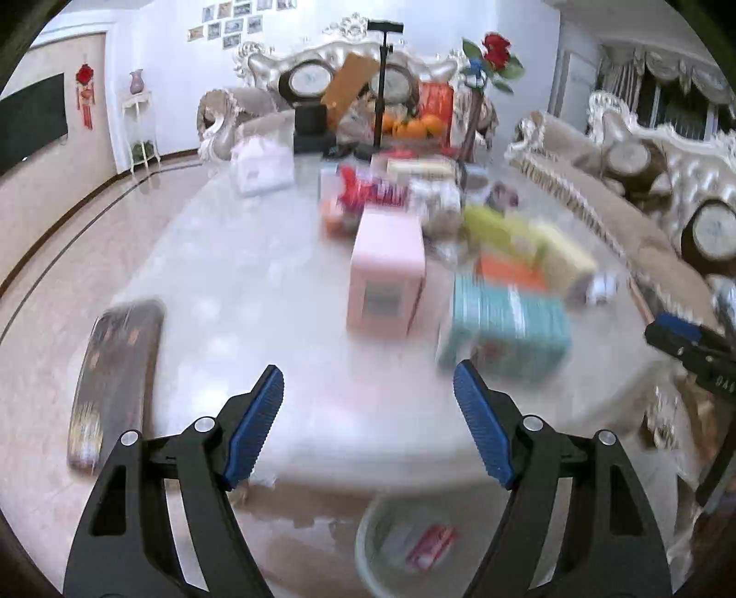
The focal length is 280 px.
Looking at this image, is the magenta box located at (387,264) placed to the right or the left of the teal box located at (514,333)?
left
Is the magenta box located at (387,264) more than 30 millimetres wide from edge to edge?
yes
